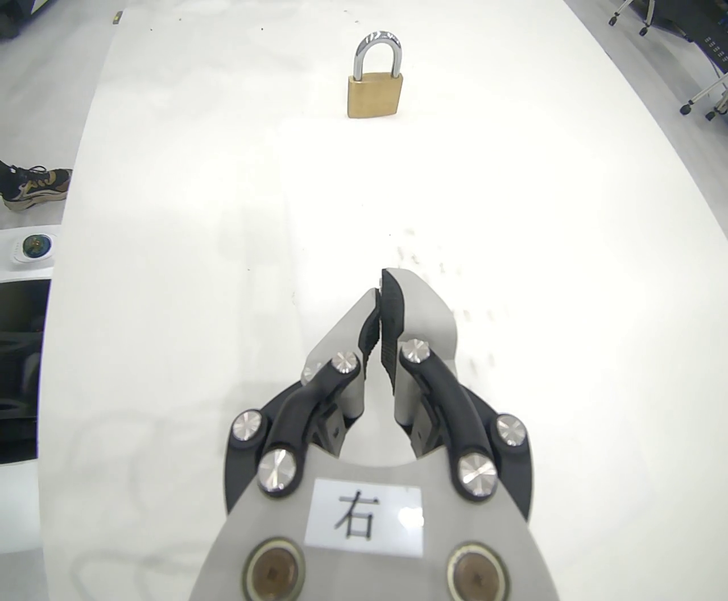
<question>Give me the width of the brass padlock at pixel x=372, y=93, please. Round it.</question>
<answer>roughly 4 centimeters</answer>
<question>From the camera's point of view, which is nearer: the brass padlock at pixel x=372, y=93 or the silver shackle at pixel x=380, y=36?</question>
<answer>the silver shackle</answer>
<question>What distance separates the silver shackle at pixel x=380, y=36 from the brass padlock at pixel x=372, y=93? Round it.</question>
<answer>roughly 4 centimeters</answer>
